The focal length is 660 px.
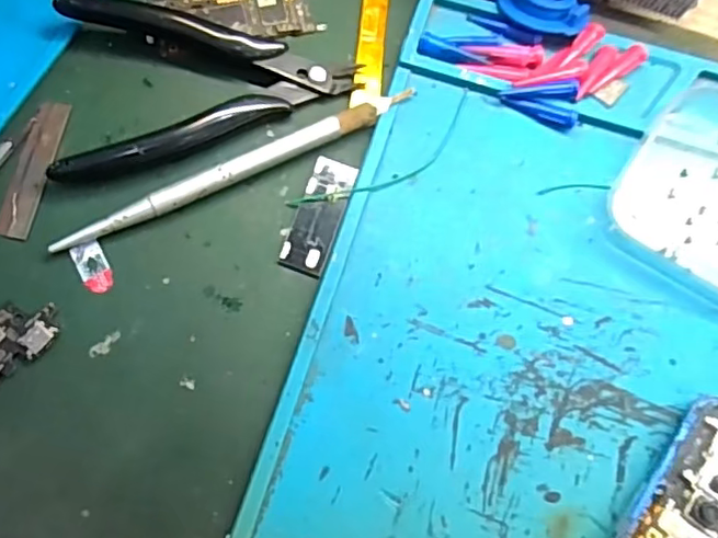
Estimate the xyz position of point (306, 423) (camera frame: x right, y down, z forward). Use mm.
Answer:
(-18, 49, 216)

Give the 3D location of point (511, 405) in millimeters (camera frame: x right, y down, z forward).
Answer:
(47, 43, 229)

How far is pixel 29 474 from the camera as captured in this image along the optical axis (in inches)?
7.88

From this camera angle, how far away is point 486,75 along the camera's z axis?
26.1cm

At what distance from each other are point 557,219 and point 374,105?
7.7 centimetres

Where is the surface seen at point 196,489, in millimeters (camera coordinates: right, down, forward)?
(-51, 68, 207)

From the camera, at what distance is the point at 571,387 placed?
234 millimetres

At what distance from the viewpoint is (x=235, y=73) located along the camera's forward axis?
0.829 ft

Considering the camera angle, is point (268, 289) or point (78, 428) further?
point (268, 289)

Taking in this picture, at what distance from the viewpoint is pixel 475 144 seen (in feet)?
0.846

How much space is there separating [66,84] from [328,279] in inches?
5.05

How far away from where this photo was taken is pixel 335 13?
0.882 feet

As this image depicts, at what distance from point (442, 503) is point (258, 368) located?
69mm

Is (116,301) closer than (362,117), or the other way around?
(116,301)

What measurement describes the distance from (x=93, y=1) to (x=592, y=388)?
0.224 metres

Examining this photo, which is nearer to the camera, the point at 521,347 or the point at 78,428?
the point at 78,428

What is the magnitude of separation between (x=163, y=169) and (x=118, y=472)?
107mm

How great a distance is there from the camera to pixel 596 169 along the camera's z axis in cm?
25.9

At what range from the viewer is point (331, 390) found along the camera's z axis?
22.1 centimetres

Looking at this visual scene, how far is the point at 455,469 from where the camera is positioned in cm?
22.0

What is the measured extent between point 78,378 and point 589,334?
0.558 ft
